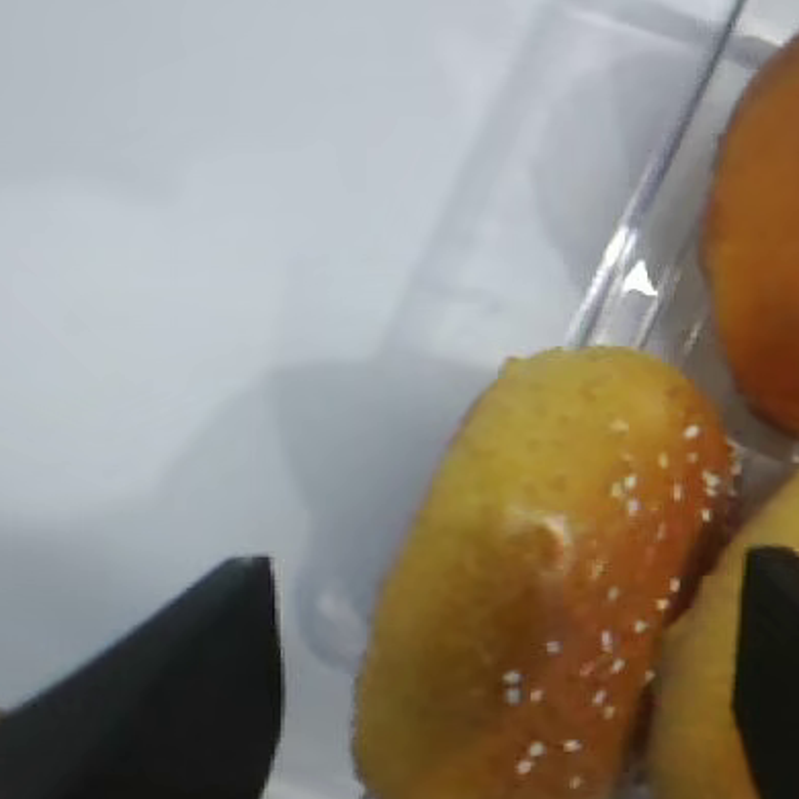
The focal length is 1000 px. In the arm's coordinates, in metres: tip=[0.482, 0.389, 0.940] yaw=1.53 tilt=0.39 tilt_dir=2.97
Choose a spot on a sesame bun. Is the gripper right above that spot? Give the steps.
Sesame bun: at (539, 593)
Spot straight below the gripper: (495, 618)
Gap right in the picture: about 0.007 m
Gap up in the picture: about 0.003 m
Picture right, in the arm's axes = (cos(yaw), sin(yaw)) = (cos(1.53), sin(1.53)) = (0.041, 0.999)
Picture up, in the arm's axes = (-sin(yaw), cos(yaw)) = (-0.999, 0.041)
Move = gap right * picture right + gap up * picture up = 0.007 * (0.041, 0.999) + 0.003 * (-0.999, 0.041) = (-0.003, 0.007) m
New position = tip + move = (0.482, 0.389) + (-0.003, 0.007) = (0.479, 0.396) m
Distance to move = sqrt((-0.003)^2 + 0.007^2) = 0.008 m
Lined up (within 0.02 m)? 0.008 < 0.02, so yes
